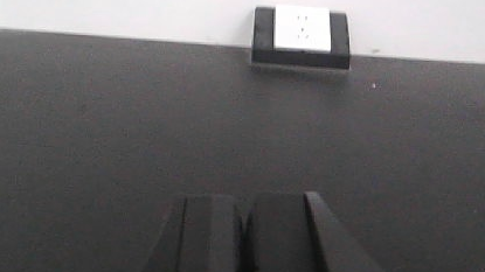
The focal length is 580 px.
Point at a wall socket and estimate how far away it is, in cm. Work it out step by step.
Pixel: (300, 27)
Edge pixels: (274, 26), (329, 30)
Size in the image = √((329 - 274)² + (30 - 26)²) = 55 px
Real size ≈ 8.4 cm
Distance from the camera = focal length × real size / size in the image = 580 × 8.4 / 55 = 88.6 cm
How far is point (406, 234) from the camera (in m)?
0.461
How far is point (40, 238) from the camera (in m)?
0.416
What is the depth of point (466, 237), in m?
0.465
